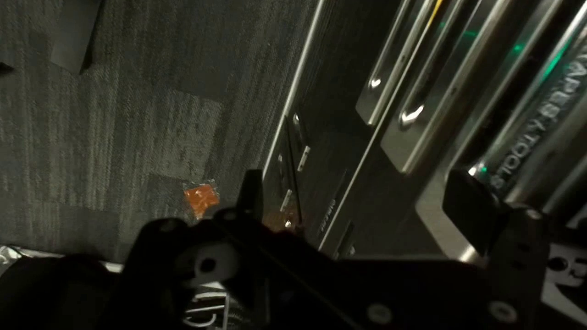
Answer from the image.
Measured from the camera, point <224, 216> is 11.3 cm away.
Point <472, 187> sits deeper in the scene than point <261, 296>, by 3.9 cm.
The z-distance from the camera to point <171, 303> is 8.3 cm.
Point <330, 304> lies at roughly 7.2 cm from the camera.
